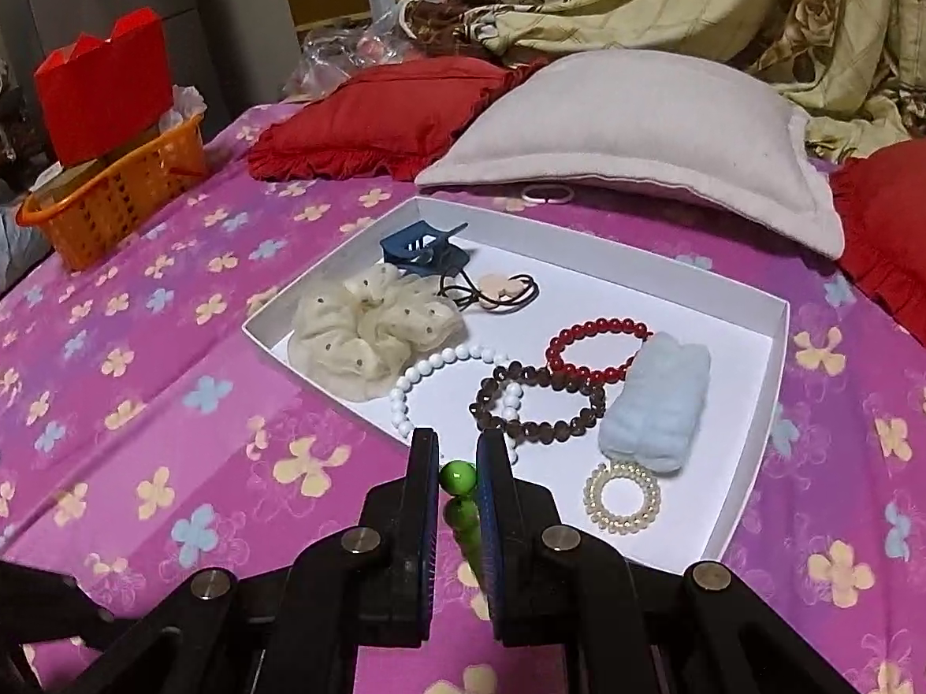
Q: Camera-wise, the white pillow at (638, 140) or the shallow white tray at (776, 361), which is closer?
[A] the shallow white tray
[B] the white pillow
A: A
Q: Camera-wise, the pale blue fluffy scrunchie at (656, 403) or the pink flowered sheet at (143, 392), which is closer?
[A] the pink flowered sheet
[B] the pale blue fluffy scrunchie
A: B
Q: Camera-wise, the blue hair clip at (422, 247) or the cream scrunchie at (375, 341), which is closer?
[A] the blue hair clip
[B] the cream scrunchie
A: B
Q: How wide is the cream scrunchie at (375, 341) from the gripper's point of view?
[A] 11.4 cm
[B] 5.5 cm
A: A
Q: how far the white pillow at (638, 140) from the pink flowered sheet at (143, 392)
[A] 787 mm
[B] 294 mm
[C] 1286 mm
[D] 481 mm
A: D
